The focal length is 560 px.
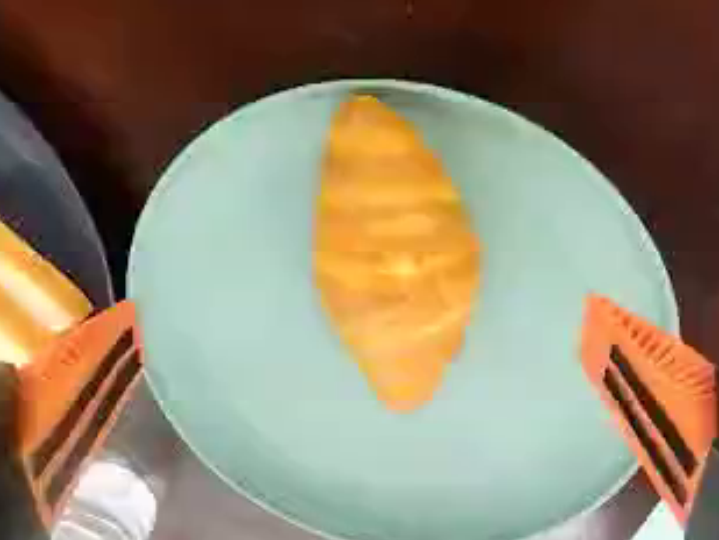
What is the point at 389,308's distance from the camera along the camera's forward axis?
212 mm

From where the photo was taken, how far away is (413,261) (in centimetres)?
20.4

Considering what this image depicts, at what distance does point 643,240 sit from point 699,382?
0.090 m

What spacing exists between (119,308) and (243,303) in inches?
4.24

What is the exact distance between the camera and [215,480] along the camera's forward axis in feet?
1.150

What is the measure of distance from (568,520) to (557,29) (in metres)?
0.224

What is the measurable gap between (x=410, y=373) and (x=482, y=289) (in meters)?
0.052

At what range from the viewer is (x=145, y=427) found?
34.4 cm

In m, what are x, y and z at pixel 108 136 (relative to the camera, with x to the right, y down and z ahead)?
(-0.120, -0.064, 0.259)

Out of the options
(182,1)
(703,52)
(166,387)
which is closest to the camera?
(703,52)

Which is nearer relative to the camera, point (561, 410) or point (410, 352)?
point (410, 352)

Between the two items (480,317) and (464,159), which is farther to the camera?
(480,317)

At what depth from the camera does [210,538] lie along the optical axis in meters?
0.376

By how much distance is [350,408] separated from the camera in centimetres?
30.0

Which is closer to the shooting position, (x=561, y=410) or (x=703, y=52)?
(x=703, y=52)

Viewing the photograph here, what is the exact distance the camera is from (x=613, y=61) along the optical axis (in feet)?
0.655

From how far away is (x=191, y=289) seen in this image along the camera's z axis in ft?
0.905

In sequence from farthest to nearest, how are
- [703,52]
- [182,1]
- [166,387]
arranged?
[166,387]
[182,1]
[703,52]

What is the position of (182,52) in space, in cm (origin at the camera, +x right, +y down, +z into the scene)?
(-7.7, -9.5, 23.2)

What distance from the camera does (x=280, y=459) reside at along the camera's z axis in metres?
0.314

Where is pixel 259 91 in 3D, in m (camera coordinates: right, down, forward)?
(-0.044, -0.078, 0.234)

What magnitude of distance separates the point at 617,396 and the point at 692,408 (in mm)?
34

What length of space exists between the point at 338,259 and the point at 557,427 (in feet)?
0.462
